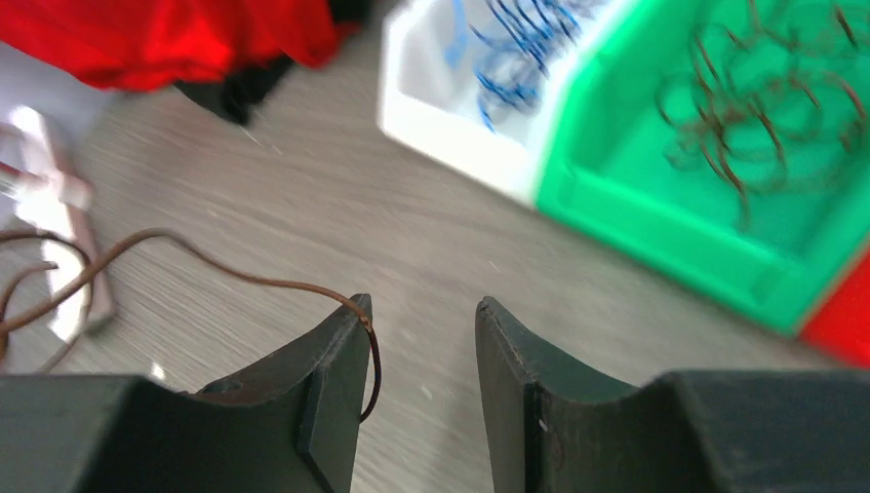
**How far apart sideways are the gripper tips and the white bin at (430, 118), and in what direction? I need it in cm. Tell me briefly.**
0.4 cm right, approximately.

**How far ahead of the fingertips is the white bin, measured along the gripper's pointing direction? I need it in cm. Answer in a sentence.**
The white bin is 14.9 cm ahead.

